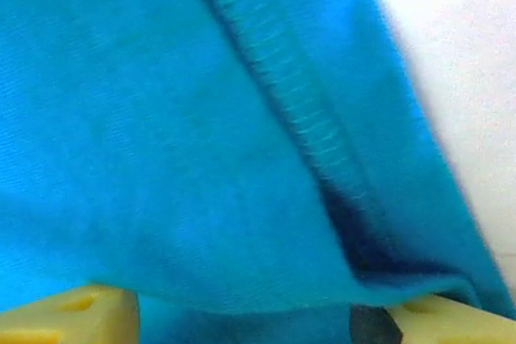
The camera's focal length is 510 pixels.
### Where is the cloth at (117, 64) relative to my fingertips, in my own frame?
Left by 0.8 in; up by 1.7 in; forward by 0.3 in

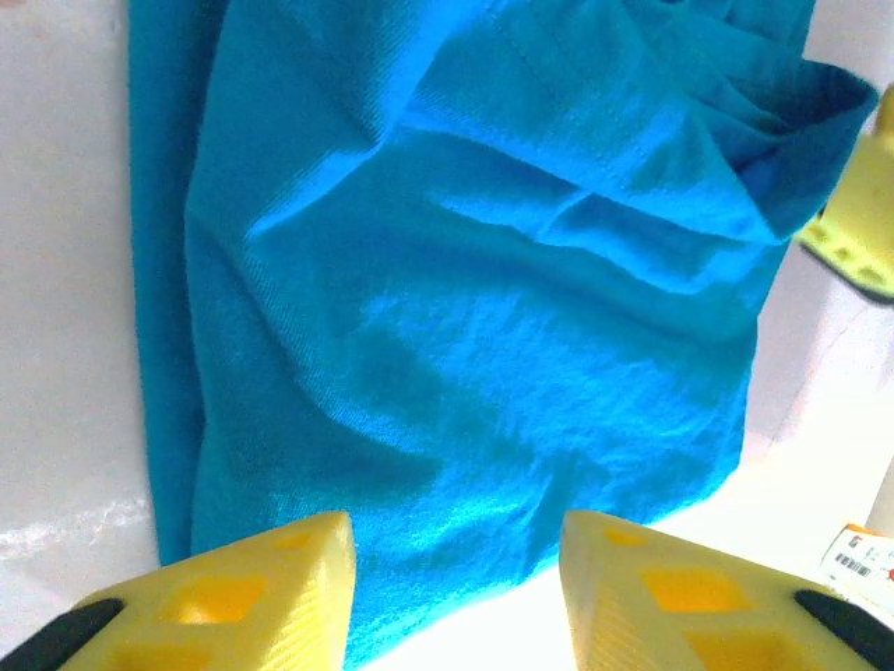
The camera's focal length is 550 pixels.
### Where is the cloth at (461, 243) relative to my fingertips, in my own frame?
Right by 0.1 in; up by 1.3 in; forward by 2.6 in

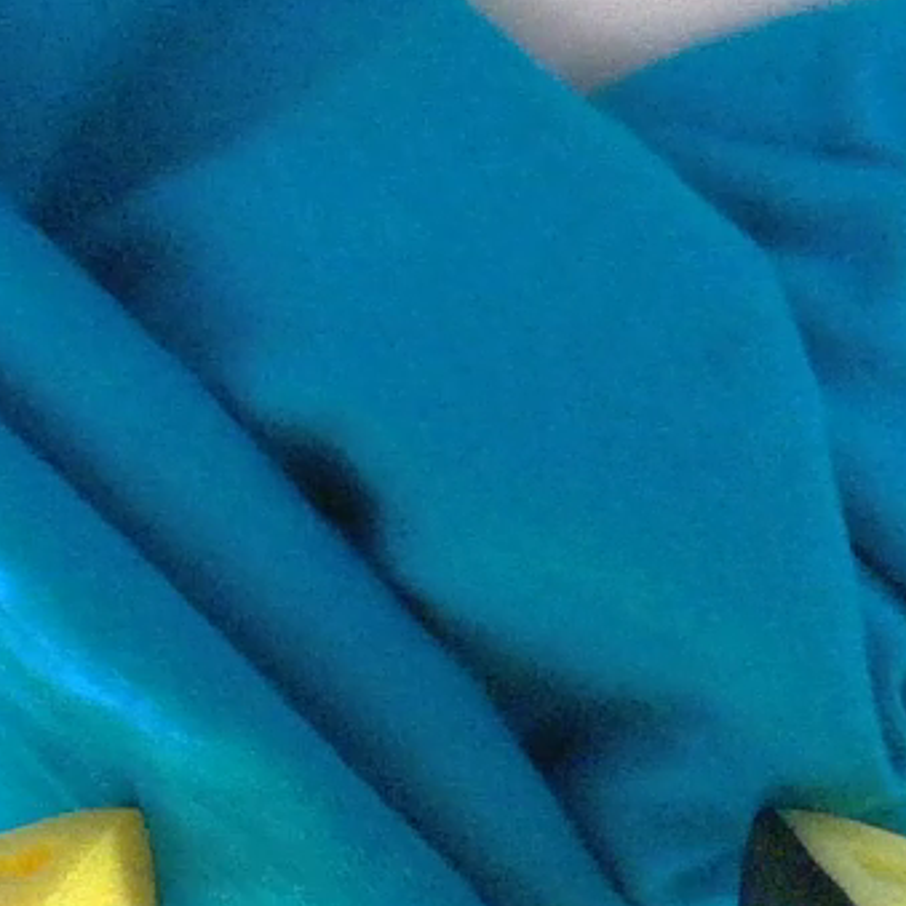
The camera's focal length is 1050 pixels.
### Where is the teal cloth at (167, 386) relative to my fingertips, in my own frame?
Left by 0.8 in; up by 1.8 in; forward by 0.1 in

